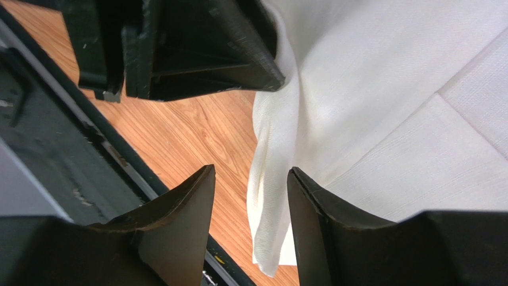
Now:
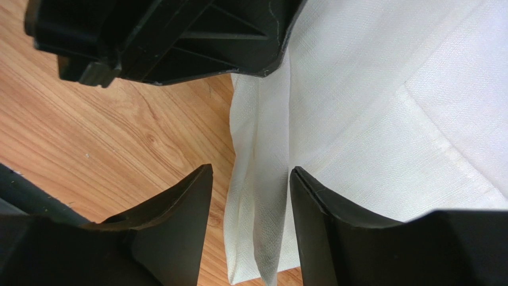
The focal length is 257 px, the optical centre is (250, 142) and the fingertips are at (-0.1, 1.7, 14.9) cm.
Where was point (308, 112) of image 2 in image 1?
[322, 119]
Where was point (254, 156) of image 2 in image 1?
[266, 156]
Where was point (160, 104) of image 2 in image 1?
[210, 109]
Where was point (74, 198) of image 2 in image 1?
[161, 171]
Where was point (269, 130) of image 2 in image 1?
[278, 135]
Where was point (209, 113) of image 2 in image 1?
[243, 117]
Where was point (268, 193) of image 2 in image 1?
[276, 189]
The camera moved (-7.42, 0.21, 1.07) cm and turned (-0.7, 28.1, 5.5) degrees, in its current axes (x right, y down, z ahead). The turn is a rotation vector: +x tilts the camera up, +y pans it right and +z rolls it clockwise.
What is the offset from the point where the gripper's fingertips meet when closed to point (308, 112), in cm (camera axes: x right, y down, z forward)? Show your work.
In image 1: (322, 119)
Lens distortion: small
Corrected for the turn = (322, 119) rotated by (0.7, -28.1, -5.5) degrees = (191, 115)
Disparity in x = 191 - 308 = -117 px
Pixels from centre = 191 - 250 = -59 px
Depth = (focal length × move right - pixels from centre × move ahead) / disparity = (257 × (-7.42) - (-59) × 1.07) / (-117) = (-1906.94 - (-63.13)) / (-117) = -1843.81 / (-117) = 15.8 cm
Right of the camera = (x - centre x) × depth / focal length = (308 - 250) × 15.8 / 257 = 3.6 cm
Down from the camera = (y - centre y) × depth / focal length = (112 - 142) × 15.8 / 257 = -1.8 cm
Offset = (right, down, depth) - fingertips = (3.6, -1.8, 15.8) - (-0.1, 1.7, 14.9) = (3.7, -3.5, 0.9) cm
Between the fingers? no
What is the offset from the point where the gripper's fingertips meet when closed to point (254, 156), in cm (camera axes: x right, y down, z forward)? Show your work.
In image 1: (266, 156)
Lens distortion: small
Corrected for the turn = (266, 156) rotated by (0.7, -28.1, -5.5) degrees = (134, 159)
Disparity in x = 134 - 254 = -120 px
Pixels from centre = 134 - 250 = -116 px
Depth = (focal length × move right - pixels from centre × move ahead) / disparity = (257 × (-7.42) - (-116) × 1.07) / (-120) = (-1906.94 - (-124.12)) / (-120) = -1782.82 / (-120) = 14.9 cm
Right of the camera = (x - centre x) × depth / focal length = (254 - 250) × 14.9 / 257 = 0.2 cm
Down from the camera = (y - centre y) × depth / focal length = (156 - 142) × 14.9 / 257 = 0.8 cm
Offset = (right, down, depth) - fingertips = (0.2, 0.8, 14.9) - (-0.1, 1.7, 14.9) = (0.3, -0.9, 0.0) cm
Between the fingers? maybe
